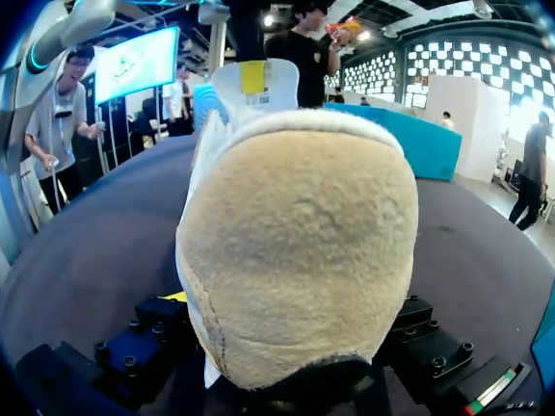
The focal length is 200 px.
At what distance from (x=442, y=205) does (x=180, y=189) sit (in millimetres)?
445

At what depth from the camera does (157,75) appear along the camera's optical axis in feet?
4.463

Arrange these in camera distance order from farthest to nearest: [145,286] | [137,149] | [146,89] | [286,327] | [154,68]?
1. [137,149]
2. [146,89]
3. [154,68]
4. [145,286]
5. [286,327]

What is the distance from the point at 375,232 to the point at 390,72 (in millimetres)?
7151

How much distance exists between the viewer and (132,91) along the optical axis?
1.392 meters

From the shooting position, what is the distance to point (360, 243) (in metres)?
0.046

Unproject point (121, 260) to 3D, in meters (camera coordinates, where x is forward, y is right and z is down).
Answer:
(0.150, -0.152, 0.049)

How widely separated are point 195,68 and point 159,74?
4.094 metres

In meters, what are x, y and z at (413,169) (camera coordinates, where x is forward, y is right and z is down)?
(0.384, 0.311, -0.092)

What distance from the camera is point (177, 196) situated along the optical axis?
0.268 metres

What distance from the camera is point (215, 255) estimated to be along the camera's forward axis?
0.050m

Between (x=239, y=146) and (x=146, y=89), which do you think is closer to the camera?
(x=239, y=146)

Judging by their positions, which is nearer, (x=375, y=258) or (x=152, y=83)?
(x=375, y=258)

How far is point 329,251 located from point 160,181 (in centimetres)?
36.3

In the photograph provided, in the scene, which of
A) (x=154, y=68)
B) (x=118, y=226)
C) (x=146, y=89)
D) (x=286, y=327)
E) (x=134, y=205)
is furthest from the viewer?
(x=146, y=89)

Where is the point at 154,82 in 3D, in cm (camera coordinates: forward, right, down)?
(139.0, -117.7, -119.8)

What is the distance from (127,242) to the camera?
0.569ft

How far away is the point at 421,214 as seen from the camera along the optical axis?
0.795ft

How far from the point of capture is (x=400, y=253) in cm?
4.8

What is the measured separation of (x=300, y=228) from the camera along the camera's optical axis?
1.79 inches

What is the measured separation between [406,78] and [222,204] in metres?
7.094

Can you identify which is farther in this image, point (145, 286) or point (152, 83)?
point (152, 83)

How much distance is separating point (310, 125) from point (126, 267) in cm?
19.1
